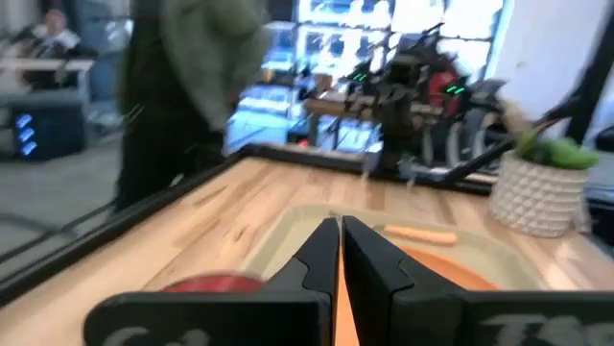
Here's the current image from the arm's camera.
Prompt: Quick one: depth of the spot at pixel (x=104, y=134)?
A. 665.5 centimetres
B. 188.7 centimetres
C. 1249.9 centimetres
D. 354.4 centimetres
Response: D. 354.4 centimetres

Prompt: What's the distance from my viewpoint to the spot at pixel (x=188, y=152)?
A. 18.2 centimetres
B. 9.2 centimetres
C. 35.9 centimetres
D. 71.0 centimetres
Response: D. 71.0 centimetres

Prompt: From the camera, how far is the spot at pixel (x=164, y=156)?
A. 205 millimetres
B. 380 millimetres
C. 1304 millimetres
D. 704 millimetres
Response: D. 704 millimetres

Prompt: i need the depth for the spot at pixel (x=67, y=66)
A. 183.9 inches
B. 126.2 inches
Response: B. 126.2 inches

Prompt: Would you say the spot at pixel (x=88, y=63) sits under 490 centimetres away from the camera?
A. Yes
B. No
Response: A. Yes

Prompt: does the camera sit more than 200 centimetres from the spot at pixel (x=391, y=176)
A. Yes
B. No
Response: B. No

